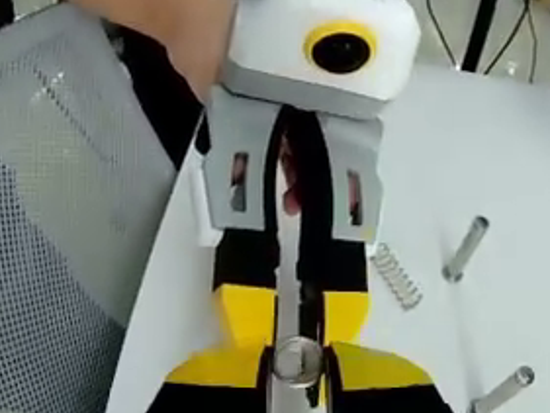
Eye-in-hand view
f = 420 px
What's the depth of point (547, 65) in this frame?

2.493 m

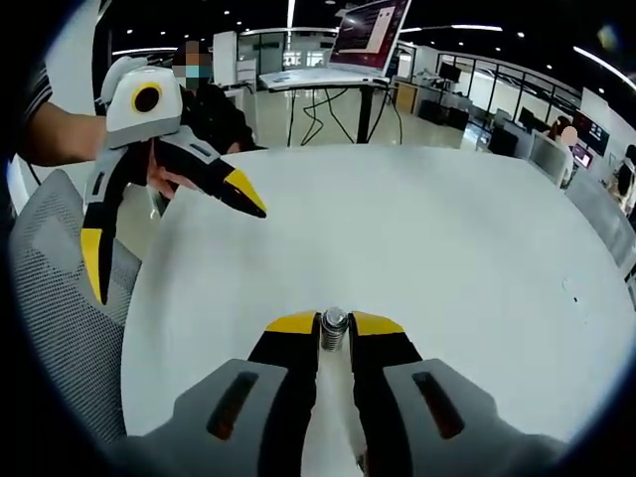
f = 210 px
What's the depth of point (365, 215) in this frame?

0.259 m

